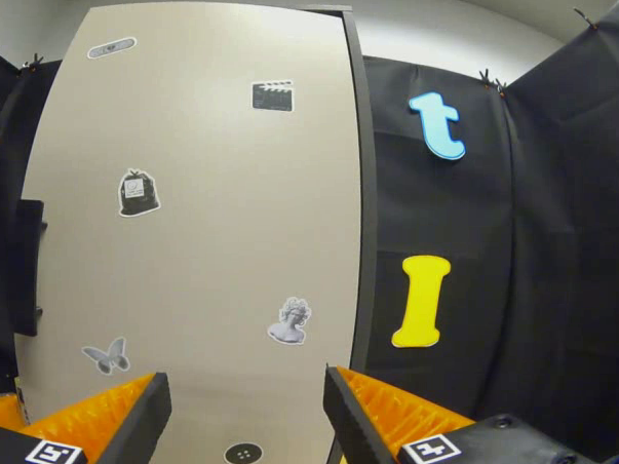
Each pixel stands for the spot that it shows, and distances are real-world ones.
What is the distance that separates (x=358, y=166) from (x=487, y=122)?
3.301ft

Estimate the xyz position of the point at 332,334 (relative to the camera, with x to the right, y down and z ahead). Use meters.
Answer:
(0.025, 0.113, 0.309)

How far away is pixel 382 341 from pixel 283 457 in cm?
65.6

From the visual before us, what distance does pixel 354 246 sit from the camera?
319mm

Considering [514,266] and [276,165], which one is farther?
[514,266]

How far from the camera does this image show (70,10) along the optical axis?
96.1cm

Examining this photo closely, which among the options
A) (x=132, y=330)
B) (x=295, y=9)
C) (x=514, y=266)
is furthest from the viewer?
(x=514, y=266)

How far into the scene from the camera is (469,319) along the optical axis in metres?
0.940

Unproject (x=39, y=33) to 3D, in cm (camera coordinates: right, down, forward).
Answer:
(-122.9, -112.3, 88.6)

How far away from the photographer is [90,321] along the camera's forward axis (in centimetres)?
28.1

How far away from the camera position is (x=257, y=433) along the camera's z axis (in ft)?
0.978

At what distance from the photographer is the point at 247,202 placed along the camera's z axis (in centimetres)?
32.0

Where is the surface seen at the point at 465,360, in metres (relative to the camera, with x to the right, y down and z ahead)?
(0.539, 0.472, 0.927)

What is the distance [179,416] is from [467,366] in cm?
97.2

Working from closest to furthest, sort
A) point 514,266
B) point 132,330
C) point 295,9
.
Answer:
point 132,330
point 295,9
point 514,266

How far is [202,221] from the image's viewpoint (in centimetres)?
31.2

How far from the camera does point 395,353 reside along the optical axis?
0.908m

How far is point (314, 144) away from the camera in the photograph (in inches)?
13.11

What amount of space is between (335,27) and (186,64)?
20.9 cm

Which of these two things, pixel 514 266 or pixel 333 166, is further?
pixel 514 266

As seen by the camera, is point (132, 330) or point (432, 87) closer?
point (132, 330)

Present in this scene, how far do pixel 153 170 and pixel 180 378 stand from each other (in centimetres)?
25.3

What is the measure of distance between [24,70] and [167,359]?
1.490 meters
